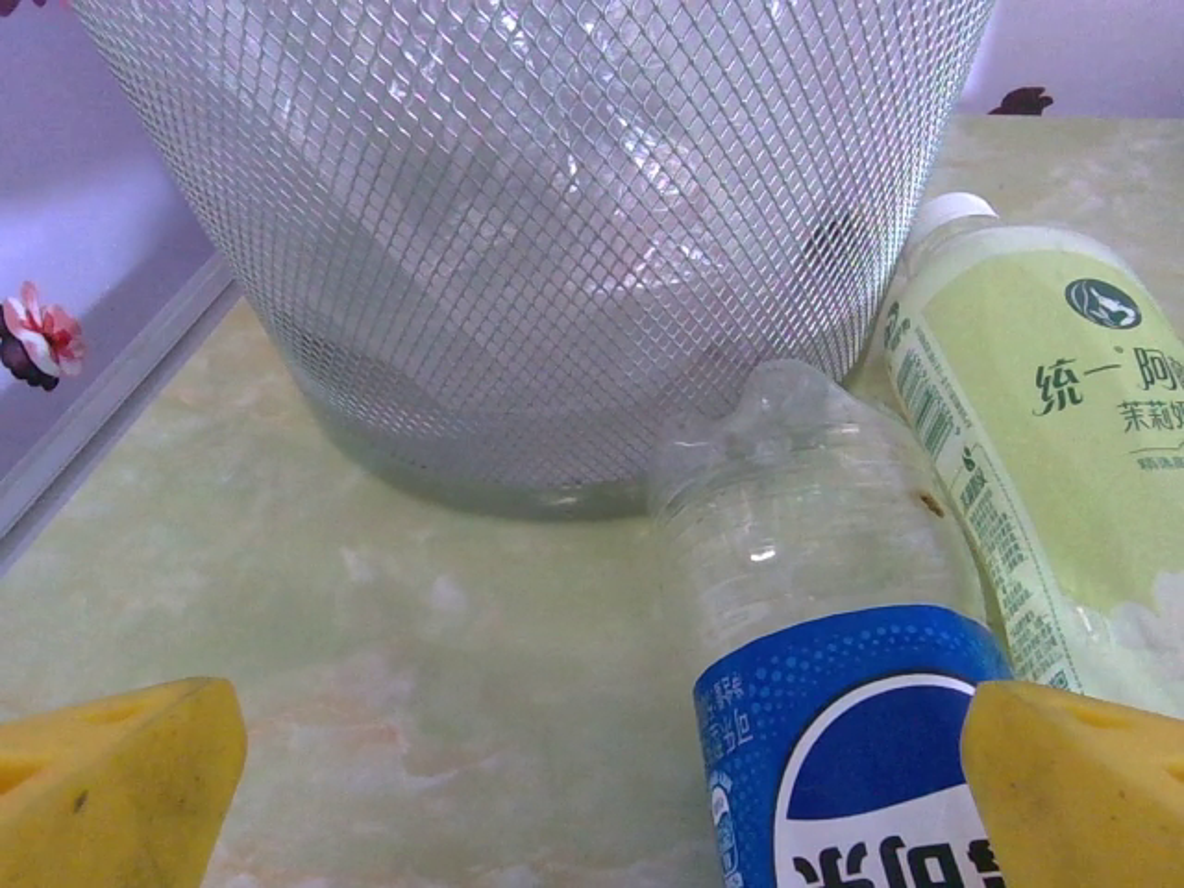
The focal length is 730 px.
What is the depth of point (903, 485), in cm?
14.3
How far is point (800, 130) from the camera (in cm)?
12.1
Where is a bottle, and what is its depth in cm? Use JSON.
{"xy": [824, 568], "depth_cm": 13.0}
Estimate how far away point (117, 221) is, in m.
0.34
